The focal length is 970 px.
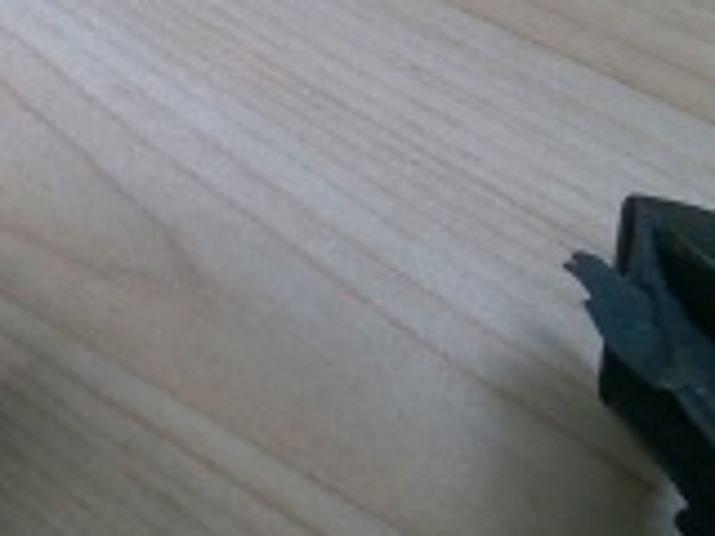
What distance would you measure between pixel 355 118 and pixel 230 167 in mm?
18

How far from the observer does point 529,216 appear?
0.12m

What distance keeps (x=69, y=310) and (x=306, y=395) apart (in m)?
0.03

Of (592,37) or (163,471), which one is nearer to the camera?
(163,471)

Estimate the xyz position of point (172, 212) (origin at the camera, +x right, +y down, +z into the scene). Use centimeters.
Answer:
(-2.2, -0.7, 11.4)

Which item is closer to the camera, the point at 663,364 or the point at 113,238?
the point at 663,364

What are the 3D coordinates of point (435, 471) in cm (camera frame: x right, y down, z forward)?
(0.8, 2.1, 10.5)

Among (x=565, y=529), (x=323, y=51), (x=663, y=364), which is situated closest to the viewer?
(x=663, y=364)

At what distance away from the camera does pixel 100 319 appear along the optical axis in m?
0.11

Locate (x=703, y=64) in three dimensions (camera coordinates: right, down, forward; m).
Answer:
(0.045, -0.027, 0.135)

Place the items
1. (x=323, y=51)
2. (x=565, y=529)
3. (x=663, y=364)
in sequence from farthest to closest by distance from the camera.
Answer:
(x=323, y=51)
(x=565, y=529)
(x=663, y=364)

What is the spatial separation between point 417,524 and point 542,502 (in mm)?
14

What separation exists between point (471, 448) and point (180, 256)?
38 millimetres

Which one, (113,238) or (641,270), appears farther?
(113,238)

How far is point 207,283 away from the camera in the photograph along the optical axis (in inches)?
4.36

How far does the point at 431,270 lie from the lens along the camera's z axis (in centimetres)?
11.6

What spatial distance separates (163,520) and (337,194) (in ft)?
0.14

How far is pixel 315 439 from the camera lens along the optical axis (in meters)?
0.10

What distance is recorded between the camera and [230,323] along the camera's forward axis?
0.357ft

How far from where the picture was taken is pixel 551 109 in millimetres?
128

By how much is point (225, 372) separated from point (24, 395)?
0.02 m

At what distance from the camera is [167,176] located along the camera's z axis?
0.12 m

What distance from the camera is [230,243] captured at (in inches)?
4.46
